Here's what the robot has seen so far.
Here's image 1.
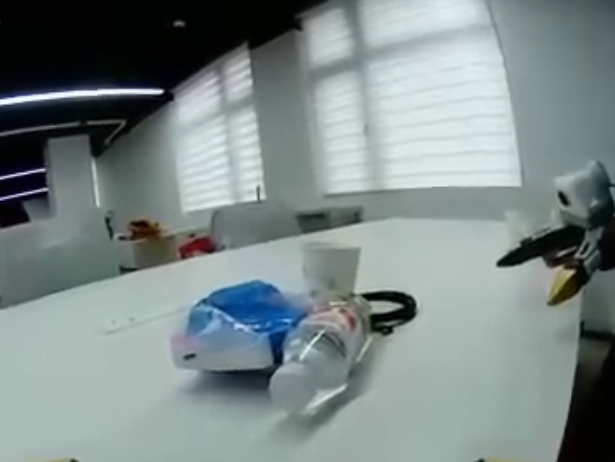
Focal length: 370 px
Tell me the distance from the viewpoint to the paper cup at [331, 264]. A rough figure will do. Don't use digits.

forty-one centimetres

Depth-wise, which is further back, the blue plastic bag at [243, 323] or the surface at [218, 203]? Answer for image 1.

the surface at [218, 203]

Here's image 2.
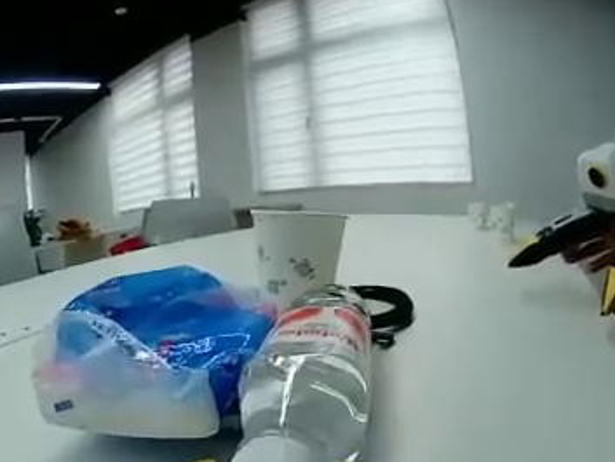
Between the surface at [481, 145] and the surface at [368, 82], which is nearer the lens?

the surface at [481, 145]

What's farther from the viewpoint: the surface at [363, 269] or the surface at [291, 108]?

the surface at [291, 108]

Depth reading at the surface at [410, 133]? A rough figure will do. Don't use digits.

two hundred thirty-nine centimetres

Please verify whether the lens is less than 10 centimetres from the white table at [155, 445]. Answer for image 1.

no

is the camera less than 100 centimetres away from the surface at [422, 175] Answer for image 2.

no

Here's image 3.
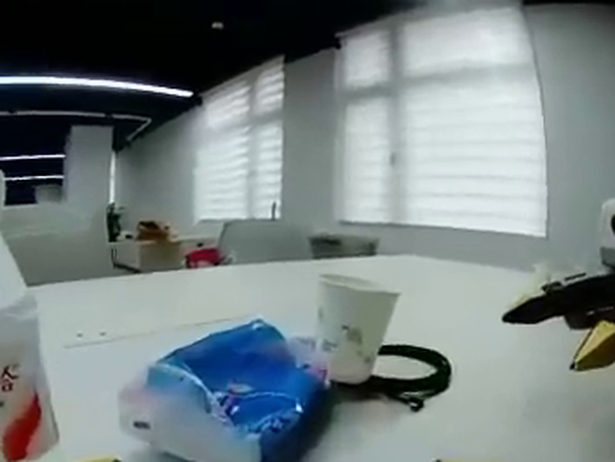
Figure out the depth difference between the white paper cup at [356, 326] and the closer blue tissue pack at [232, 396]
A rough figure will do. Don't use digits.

nine centimetres

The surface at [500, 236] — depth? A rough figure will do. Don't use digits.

two hundred twenty-one centimetres

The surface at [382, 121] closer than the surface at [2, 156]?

yes

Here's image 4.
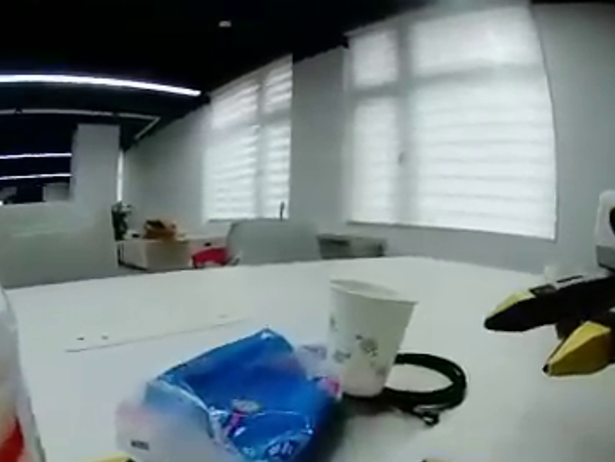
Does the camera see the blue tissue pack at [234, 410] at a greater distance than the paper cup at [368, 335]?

no

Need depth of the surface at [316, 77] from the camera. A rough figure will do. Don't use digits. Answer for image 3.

three hundred twenty-six centimetres

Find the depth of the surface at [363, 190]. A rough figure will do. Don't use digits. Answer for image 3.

two hundred ninety-four centimetres

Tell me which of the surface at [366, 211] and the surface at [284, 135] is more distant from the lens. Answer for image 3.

the surface at [284, 135]

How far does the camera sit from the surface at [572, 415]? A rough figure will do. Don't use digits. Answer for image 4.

twenty-five centimetres

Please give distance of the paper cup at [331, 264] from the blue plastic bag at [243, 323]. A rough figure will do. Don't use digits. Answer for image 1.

fourteen centimetres

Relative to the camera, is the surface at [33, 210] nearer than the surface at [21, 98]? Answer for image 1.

no

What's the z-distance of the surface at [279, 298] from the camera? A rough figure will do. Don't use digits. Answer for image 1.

thirty-nine centimetres

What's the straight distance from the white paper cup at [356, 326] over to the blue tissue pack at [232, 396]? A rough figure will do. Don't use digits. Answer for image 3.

thirteen centimetres

